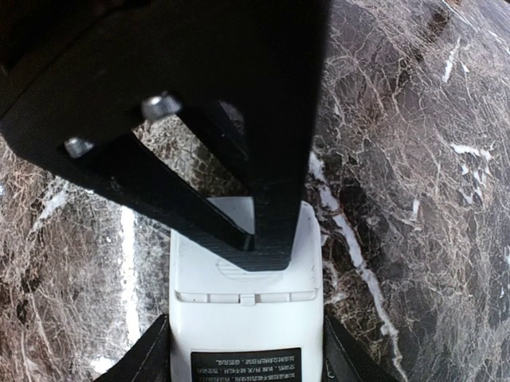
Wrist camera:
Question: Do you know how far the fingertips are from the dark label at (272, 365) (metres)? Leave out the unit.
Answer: 0.019

